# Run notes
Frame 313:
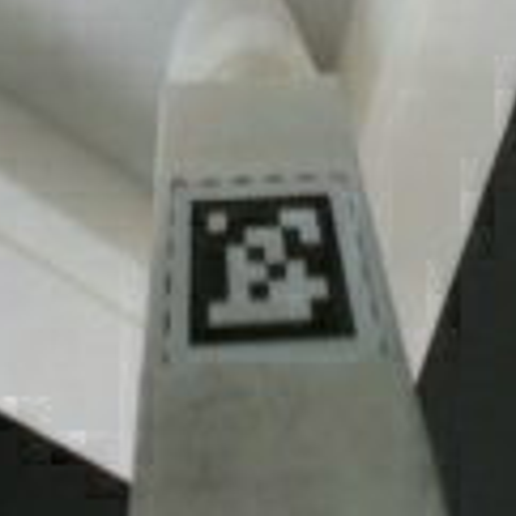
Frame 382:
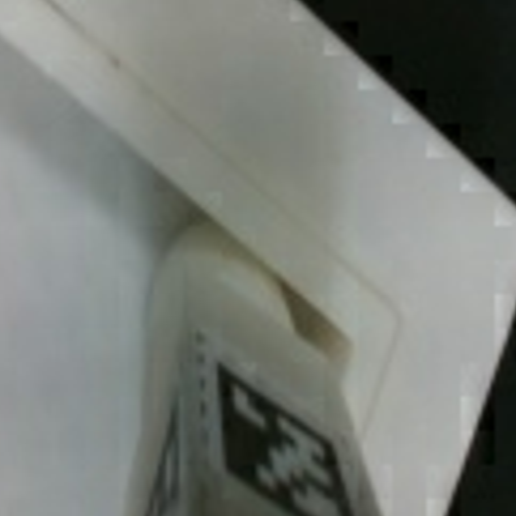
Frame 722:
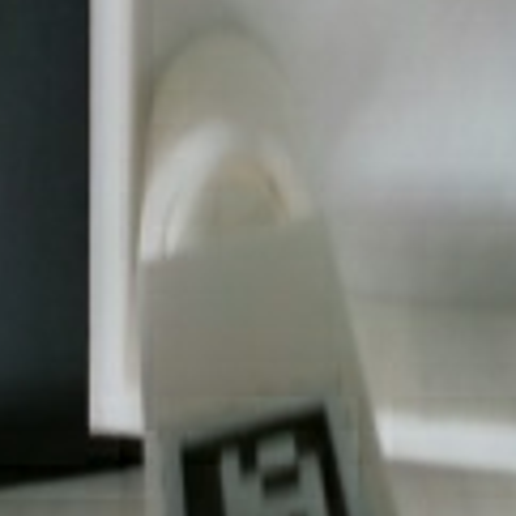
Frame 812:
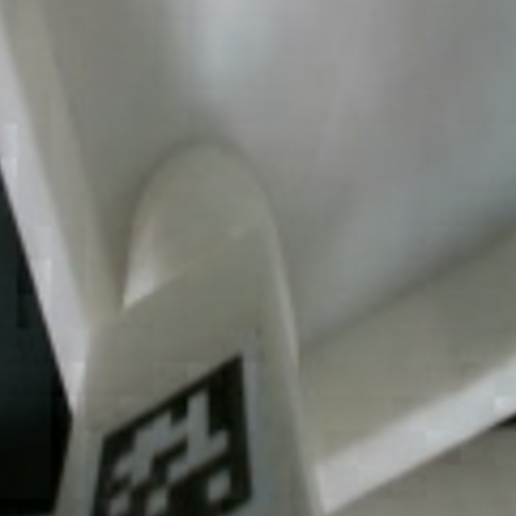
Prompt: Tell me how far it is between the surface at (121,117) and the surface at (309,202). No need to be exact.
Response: 4 cm

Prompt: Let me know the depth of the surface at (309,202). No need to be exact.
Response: 15 cm

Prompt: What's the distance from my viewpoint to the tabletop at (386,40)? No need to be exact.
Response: 14 cm

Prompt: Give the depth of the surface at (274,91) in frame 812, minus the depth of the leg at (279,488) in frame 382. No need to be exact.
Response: 6 cm

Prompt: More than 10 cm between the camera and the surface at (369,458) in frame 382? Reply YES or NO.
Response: YES

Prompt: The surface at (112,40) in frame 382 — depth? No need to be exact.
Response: 12 cm

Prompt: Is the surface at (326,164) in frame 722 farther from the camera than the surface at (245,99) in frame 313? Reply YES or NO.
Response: YES

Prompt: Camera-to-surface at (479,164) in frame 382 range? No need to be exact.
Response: 16 cm

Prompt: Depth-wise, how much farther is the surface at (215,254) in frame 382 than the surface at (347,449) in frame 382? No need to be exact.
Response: 3 cm

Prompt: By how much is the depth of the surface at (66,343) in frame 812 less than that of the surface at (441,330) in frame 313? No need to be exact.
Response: 6 cm

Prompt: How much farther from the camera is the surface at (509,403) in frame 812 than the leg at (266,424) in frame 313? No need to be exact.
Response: 6 cm

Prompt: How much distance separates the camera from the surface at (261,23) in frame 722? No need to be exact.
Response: 14 cm

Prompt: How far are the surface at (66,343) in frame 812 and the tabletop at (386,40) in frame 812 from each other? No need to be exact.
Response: 7 cm

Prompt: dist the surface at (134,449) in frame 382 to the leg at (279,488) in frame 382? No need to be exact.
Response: 8 cm

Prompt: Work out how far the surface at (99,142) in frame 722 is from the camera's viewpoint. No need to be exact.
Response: 12 cm

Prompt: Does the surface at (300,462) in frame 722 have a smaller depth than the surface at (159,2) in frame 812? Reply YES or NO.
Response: YES

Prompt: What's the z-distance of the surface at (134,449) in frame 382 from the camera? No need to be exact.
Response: 16 cm

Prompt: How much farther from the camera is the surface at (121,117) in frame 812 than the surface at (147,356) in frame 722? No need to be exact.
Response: 4 cm

